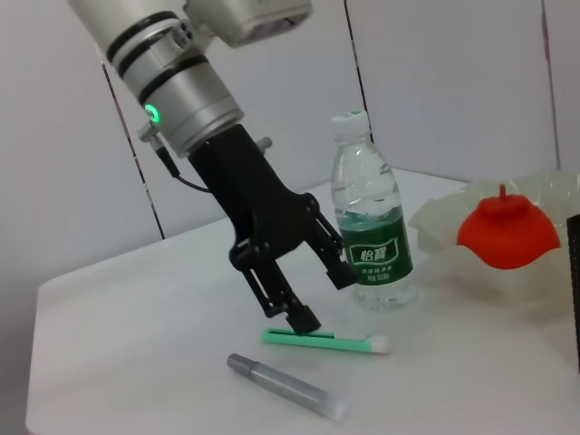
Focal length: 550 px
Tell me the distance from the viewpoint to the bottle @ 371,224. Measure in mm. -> ~464 millimeters
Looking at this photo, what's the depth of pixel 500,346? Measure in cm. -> ~41.3 centimeters
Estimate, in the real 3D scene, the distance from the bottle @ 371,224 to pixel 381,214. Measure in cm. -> ~1.2 centimeters
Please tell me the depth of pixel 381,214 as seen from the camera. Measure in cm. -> ~46.3 centimeters
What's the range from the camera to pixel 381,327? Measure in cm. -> ~47.9 centimeters
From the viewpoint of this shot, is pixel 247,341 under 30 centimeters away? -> No
